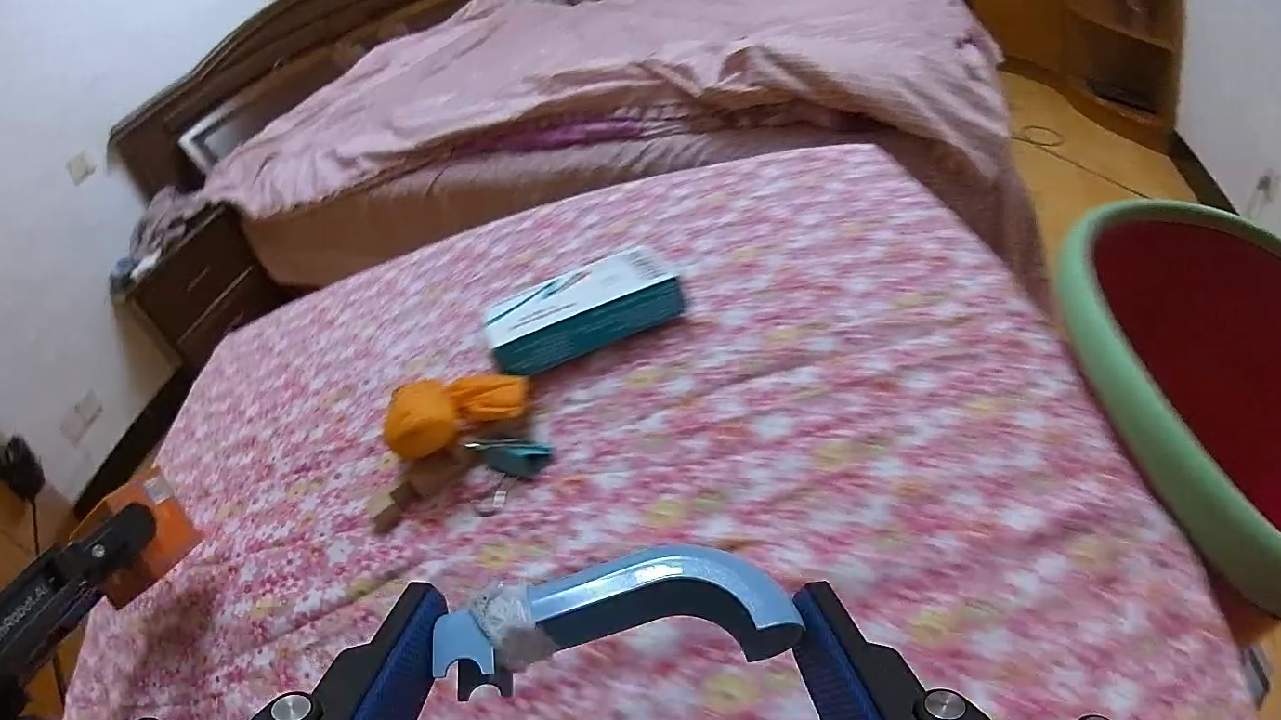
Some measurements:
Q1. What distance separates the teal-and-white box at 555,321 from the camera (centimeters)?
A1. From where the picture was taken, the teal-and-white box at 555,321 is about 23.9 centimeters away.

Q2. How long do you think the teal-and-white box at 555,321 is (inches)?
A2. Judging from the image, the teal-and-white box at 555,321 is about 3.4 inches long.

